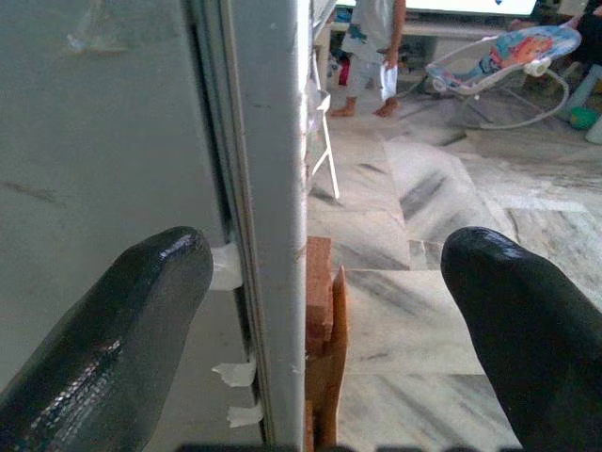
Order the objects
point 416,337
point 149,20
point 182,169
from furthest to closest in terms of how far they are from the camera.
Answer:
point 416,337 → point 182,169 → point 149,20

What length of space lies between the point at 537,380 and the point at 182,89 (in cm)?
13.3

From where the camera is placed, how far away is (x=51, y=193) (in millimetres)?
168

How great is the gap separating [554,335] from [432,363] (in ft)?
2.99

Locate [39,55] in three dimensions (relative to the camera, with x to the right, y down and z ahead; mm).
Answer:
(-87, -56, 126)

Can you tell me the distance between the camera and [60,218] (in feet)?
0.59

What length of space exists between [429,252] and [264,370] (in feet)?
3.05

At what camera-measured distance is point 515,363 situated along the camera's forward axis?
71 mm

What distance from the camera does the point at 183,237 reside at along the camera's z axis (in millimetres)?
89

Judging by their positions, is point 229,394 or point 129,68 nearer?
point 129,68

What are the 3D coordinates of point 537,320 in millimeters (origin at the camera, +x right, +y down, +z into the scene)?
(41, 17, 67)

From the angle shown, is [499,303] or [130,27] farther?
[130,27]

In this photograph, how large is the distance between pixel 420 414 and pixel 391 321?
0.729 feet

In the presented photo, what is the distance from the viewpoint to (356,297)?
1.00 metres

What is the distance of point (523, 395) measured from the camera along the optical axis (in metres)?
0.07

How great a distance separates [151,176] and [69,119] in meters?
0.04

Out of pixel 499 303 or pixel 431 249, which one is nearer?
pixel 499 303

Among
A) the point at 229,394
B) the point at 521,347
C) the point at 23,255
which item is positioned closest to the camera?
the point at 521,347

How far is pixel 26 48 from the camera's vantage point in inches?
4.90

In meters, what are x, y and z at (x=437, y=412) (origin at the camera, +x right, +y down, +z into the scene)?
(0.287, 0.399, 0.808)

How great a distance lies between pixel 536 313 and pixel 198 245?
0.07 meters

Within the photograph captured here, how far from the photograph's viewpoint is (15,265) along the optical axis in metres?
0.20

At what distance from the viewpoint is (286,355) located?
0.926ft
